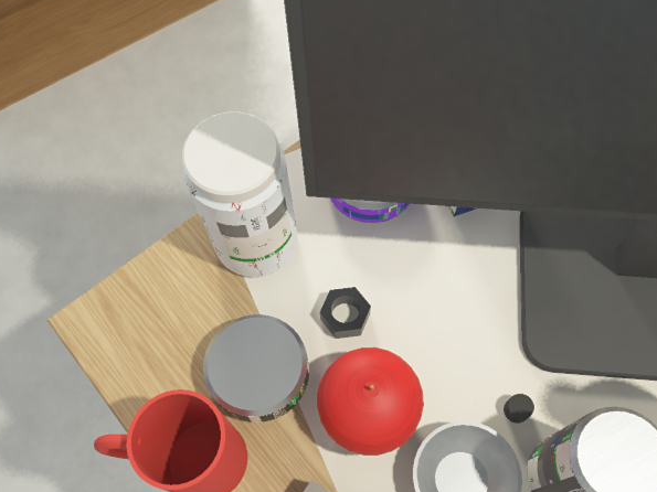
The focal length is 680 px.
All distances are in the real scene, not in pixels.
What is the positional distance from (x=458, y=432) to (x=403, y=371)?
77 mm

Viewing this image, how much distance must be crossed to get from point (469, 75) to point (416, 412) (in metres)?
0.26

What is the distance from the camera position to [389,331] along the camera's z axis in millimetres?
593

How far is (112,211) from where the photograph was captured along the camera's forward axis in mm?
1477

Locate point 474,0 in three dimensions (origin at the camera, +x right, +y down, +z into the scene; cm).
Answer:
(6.6, -11.1, 31.3)

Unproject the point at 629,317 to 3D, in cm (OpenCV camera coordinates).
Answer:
(26.0, 6.1, 58.3)

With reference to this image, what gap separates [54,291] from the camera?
1.40m

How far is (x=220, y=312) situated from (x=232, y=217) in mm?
130

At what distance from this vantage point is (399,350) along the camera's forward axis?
0.59m

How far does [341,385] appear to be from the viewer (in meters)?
0.50

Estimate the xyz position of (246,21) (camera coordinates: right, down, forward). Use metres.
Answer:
(-0.199, -0.546, 1.686)

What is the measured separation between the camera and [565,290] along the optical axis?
594 mm

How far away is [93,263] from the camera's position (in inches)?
56.20

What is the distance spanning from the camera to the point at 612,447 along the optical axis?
1.413ft

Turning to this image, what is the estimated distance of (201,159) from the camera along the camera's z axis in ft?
1.61
